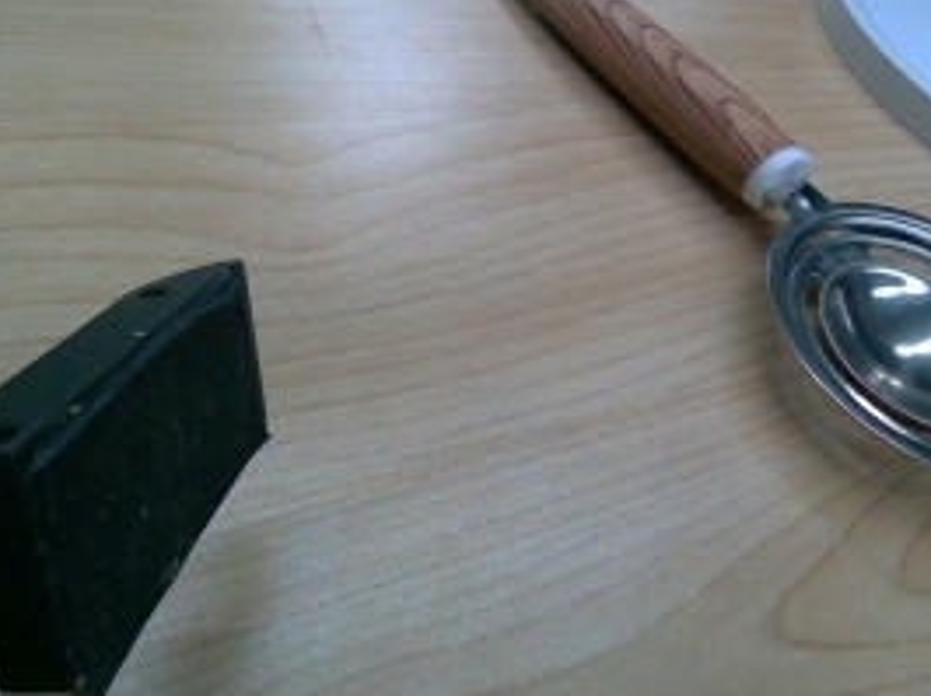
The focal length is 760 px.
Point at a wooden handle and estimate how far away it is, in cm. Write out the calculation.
Pixel: (698, 110)
Endpoints: (624, 92), (671, 40)
Span in the image = sqrt((671 - 624)**2 + (92 - 40)**2) = 70 px
Physical span ~ 1.8 cm
Distance = focal length * physical span / span in the image = 760 * 1.8 / 70 = 19.5 cm
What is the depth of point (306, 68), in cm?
18.3
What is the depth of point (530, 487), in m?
0.125
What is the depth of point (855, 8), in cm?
26.3
